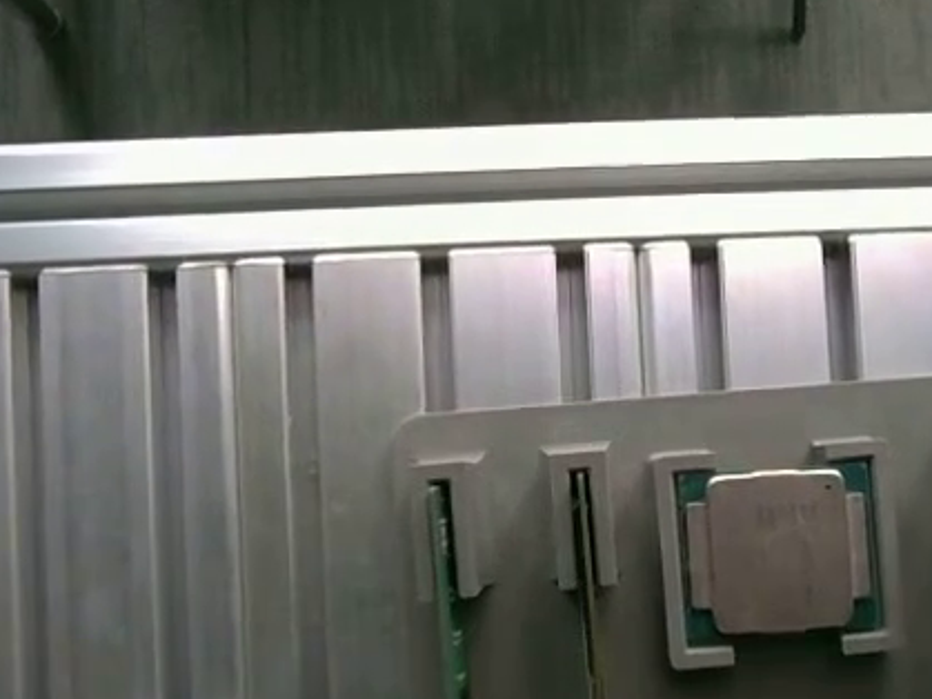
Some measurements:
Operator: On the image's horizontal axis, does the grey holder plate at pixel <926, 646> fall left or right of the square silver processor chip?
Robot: right
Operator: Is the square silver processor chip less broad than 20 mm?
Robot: no
